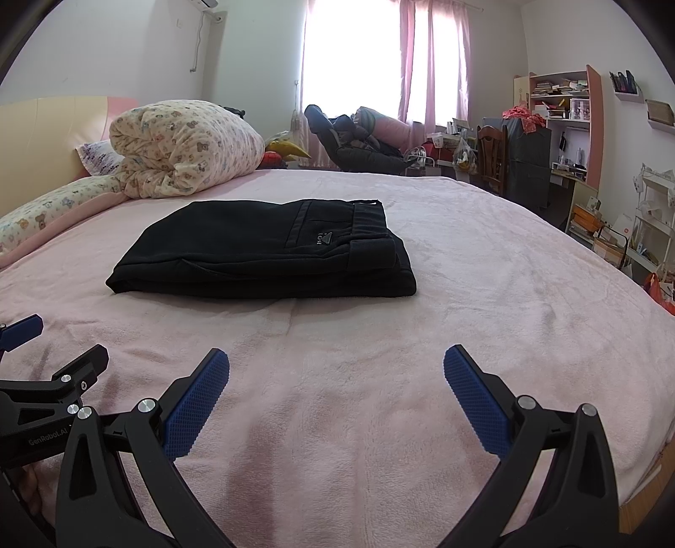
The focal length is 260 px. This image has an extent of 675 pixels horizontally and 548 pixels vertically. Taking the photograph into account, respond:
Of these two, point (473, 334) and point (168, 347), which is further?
point (473, 334)

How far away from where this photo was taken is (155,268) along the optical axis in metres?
0.212

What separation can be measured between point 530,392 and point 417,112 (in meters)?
2.597

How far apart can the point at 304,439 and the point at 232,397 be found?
0.161 feet

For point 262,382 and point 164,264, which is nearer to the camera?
point 262,382

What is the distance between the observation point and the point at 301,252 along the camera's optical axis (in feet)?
0.838

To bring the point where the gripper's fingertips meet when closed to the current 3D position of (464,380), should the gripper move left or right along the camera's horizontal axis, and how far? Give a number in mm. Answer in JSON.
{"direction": "right", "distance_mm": 49}

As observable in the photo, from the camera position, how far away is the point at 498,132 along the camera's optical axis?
1375 millimetres

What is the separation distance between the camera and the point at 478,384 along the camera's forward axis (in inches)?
3.01

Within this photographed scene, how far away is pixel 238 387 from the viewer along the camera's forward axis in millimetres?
138

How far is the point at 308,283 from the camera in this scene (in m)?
0.231

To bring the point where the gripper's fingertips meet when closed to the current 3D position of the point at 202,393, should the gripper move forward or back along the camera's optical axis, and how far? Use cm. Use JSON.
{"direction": "back", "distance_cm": 4.9}

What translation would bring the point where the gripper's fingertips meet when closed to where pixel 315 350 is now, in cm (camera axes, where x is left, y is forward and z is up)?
(1.6, 4.4, -1.5)

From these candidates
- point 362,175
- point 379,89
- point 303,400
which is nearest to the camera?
point 303,400

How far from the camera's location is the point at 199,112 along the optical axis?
0.685m

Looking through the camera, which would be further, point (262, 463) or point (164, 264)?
point (164, 264)

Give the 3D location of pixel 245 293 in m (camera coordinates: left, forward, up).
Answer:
(0.082, 0.226, -0.017)

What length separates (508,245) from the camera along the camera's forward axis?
40.8cm

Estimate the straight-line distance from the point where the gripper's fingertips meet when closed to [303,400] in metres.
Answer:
0.040

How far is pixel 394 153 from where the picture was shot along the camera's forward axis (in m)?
1.649

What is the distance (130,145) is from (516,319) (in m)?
1.126

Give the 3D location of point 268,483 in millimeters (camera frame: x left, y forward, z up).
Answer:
(31, 87, -95)

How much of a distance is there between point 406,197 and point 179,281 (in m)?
0.667

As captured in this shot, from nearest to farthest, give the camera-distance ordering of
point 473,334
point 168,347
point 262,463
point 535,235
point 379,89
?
point 262,463 → point 168,347 → point 473,334 → point 535,235 → point 379,89

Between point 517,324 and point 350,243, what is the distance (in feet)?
0.577

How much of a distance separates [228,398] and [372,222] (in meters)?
0.243

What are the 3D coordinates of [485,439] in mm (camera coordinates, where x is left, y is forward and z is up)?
(-49, 63, -54)
